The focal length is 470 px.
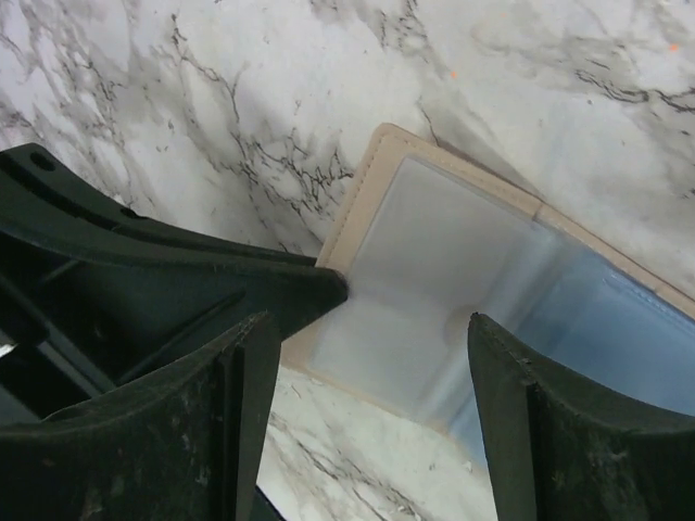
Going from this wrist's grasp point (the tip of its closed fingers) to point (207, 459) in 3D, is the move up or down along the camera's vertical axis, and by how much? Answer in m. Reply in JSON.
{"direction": "down", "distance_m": 0.019}

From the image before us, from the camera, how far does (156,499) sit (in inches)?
2.95

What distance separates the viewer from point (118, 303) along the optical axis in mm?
161

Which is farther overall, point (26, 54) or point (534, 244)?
point (26, 54)

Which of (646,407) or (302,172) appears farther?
(302,172)

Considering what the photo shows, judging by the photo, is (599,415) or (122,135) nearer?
(599,415)

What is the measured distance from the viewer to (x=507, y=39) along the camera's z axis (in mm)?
142

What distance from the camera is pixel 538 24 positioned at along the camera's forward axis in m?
0.14

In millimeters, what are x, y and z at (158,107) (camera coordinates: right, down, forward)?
(-103, -84, 267)

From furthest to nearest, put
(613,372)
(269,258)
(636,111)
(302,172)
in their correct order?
(302,172) > (269,258) > (613,372) > (636,111)

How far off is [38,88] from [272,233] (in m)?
0.24

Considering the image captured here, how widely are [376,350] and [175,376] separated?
0.10 m

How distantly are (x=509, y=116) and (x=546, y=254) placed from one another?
0.05m

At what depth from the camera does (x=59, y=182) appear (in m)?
0.17

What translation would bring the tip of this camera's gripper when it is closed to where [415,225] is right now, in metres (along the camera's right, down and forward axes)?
(0.017, -0.032, 0.018)

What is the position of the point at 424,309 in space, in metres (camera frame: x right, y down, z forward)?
(0.029, 0.018, 0.175)

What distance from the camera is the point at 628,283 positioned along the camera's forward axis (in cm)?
13.7

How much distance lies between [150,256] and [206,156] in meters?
0.11

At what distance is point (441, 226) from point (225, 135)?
128mm

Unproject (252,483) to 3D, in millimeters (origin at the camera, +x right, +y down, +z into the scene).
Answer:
(-24, 58, 123)

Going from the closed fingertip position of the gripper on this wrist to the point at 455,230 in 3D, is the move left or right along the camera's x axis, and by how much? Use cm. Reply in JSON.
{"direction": "right", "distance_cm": 3.0}

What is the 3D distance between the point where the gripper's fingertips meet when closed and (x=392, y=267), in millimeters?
31

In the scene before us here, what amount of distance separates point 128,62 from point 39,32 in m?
0.11

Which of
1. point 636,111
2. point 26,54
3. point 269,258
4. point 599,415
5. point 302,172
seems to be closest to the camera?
point 599,415

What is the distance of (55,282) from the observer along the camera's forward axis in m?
0.15

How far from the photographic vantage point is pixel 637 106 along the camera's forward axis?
0.12 meters

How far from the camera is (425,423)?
0.653 ft
